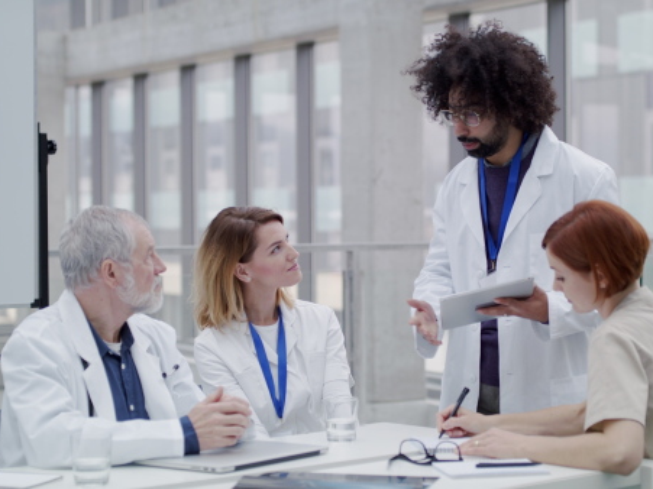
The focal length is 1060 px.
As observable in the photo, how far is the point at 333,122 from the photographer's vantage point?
9794 millimetres

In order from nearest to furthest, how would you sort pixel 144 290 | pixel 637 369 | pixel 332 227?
pixel 637 369 → pixel 144 290 → pixel 332 227

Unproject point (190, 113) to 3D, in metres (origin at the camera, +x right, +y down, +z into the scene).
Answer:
(-1.43, -1.38, 11.29)

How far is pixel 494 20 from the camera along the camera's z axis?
330 cm

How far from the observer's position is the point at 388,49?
8222 millimetres

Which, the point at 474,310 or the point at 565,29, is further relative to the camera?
the point at 565,29

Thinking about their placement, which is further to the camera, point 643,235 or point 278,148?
point 278,148

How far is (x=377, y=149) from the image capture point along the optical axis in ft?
27.0

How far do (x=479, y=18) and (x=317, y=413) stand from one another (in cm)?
566

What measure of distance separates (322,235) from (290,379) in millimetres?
6722

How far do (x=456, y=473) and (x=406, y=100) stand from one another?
6451 mm

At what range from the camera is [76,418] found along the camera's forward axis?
2.29 meters

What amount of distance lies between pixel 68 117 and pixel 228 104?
297 cm

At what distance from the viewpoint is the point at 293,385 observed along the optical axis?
124 inches

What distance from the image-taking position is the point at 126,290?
2.56 metres

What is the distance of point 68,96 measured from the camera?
12998 mm

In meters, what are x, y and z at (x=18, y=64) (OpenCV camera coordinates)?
(-1.01, -0.59, 3.53)

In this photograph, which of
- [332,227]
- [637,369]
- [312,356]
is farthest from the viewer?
[332,227]

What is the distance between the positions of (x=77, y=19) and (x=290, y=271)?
31.7 feet

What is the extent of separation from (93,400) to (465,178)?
132cm

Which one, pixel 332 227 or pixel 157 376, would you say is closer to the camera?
pixel 157 376

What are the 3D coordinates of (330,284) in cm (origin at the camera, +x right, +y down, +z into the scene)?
(2, 22, 587)

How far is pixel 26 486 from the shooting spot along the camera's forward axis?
2.00 m
